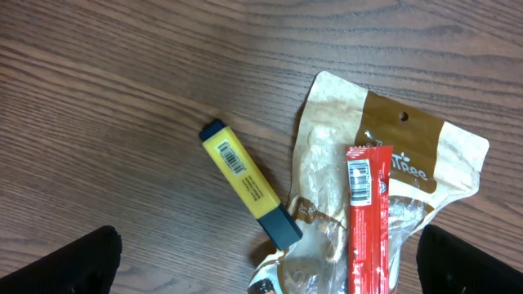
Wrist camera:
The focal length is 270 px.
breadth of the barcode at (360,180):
15 mm
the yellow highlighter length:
117 mm
